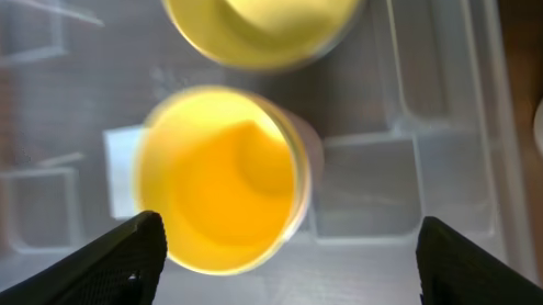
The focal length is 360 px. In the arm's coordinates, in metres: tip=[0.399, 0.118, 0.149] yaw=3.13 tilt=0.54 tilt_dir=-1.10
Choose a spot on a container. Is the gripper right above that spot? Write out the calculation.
Container: at (403, 102)
Going straight down, the gripper lands at: (348, 175)
Offset right in the image ≈ 0.035 m
Offset up in the image ≈ 0.049 m
Image right, in the arm's axes = (cos(yaw), sin(yaw)) = (cos(3.13), sin(3.13)) = (-1.000, 0.012)
Image up, in the arm's axes = (-sin(yaw), cos(yaw)) = (-0.012, -1.000)
Move = offset right · image right + offset up · image up = 0.035 · (-1.000, 0.012) + 0.049 · (-0.012, -1.000) = (-0.036, -0.049) m
Target = tip + move = (0.399, 0.118) + (-0.036, -0.049) = (0.363, 0.069) m
Length of the move = √((-0.036)² + (-0.049)²) = 0.061 m
Lined up (within 0.02 m)? 0.061 ≥ 0.02, so no
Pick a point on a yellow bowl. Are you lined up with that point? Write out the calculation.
Yellow bowl: at (227, 170)
Going straight down, the gripper lands at: (348, 175)
Offset right in the image ≈ -0.067 m
Offset up in the image ≈ 0.007 m
Image right, in the arm's axes = (cos(yaw), sin(yaw)) = (cos(3.13), sin(3.13)) = (-1.000, 0.012)
Image up, in the arm's axes = (-sin(yaw), cos(yaw)) = (-0.012, -1.000)
Move = offset right · image right + offset up · image up = -0.067 · (-1.000, 0.012) + 0.007 · (-0.012, -1.000) = (0.067, -0.008) m
Target = tip + move = (0.399, 0.118) + (0.067, -0.008) = (0.466, 0.110) m
Length of the move = √(0.067² + (-0.008)²) = 0.067 m
Lined up (within 0.02 m)? 0.067 ≥ 0.02, so no
